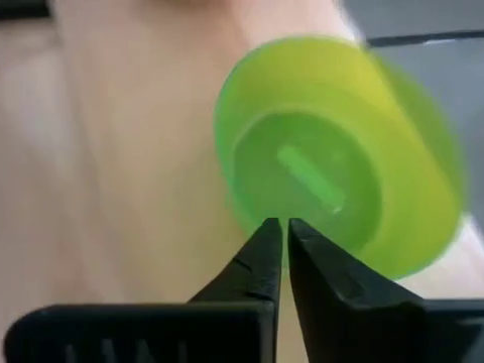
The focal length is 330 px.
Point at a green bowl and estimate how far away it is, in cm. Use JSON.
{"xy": [338, 150], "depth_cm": 17.9}
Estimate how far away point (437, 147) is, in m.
0.161
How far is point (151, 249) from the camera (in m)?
0.144
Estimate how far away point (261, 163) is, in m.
0.169
